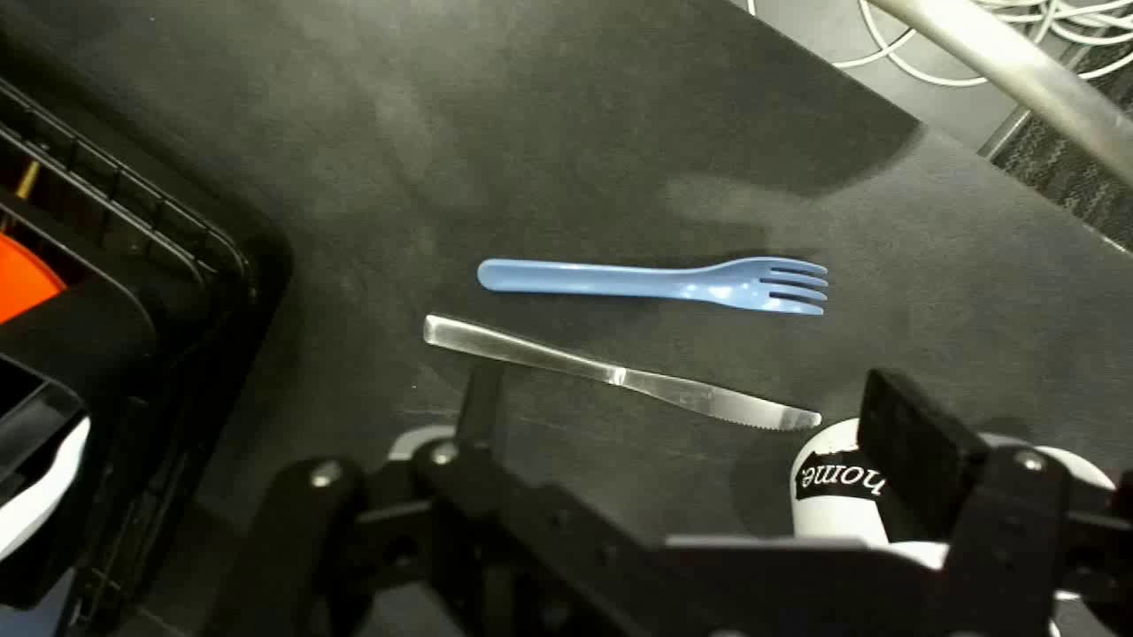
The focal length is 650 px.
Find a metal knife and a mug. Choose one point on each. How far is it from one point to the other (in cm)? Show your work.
Metal knife: at (620, 375), depth ≈ 35.2 cm
Mug: at (837, 482), depth ≈ 29.3 cm
Difference across the image ≈ 10.3 cm
Depth difference = 35.2 − 29.3 = 5.9 cm
Straight-line distance = √(difference across the image² + depth difference²) = √(10.3² + 5.9²) = 11.9 cm
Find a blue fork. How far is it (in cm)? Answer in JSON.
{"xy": [651, 281], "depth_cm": 32.2}
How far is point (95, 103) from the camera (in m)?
0.369
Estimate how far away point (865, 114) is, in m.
0.277
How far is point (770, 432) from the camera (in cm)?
34.4
